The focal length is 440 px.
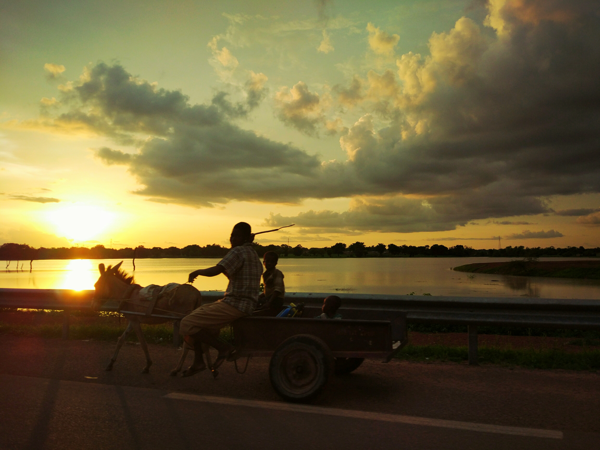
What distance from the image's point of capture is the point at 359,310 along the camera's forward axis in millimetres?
6172

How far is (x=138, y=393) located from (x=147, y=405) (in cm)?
57

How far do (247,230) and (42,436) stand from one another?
2.97 meters

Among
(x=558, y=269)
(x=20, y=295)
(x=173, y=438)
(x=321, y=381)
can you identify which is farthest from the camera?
(x=558, y=269)

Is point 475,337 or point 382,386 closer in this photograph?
point 382,386

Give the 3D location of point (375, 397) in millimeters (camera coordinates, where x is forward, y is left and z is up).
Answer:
(5297, -898, -2053)

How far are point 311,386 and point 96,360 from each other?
4.19 metres

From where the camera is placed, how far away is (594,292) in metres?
38.8

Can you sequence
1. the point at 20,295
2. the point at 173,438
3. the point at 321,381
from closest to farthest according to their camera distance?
1. the point at 173,438
2. the point at 321,381
3. the point at 20,295

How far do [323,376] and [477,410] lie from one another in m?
1.67

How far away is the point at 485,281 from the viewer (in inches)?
2331

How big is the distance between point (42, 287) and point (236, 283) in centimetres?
4160

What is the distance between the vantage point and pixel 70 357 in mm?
7562

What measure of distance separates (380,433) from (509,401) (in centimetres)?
190

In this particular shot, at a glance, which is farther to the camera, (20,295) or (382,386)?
(20,295)

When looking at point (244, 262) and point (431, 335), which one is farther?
point (431, 335)

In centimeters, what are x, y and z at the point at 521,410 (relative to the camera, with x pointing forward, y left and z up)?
(468, -233, -196)

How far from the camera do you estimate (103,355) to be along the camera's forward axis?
7707 millimetres

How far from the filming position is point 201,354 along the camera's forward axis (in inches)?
221

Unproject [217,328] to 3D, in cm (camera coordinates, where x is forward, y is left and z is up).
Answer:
(550, 102, -128)

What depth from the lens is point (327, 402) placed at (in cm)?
511

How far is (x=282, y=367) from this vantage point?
5.14 metres

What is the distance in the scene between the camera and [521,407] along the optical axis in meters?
4.78
